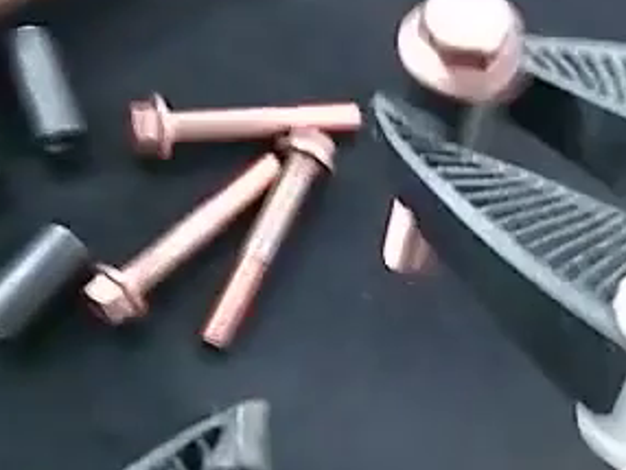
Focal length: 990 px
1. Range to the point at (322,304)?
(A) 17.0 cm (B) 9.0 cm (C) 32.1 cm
(C)
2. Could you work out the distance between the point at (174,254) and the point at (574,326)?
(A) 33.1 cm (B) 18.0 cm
(B)
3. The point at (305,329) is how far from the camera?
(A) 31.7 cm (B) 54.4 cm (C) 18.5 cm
(A)
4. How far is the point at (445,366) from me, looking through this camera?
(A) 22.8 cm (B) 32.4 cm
(B)
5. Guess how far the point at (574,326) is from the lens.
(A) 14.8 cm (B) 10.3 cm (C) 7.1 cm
(A)
